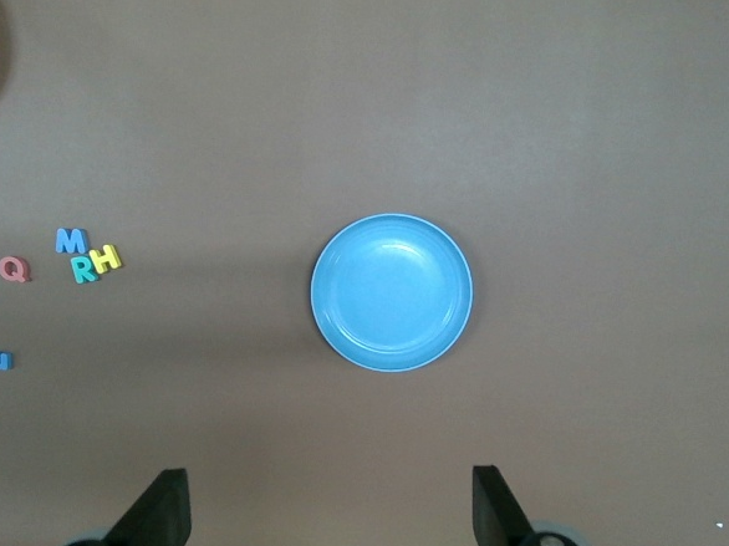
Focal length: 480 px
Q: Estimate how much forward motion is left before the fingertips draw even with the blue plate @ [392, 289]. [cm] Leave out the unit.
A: 44.6
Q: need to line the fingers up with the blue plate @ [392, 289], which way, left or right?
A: right
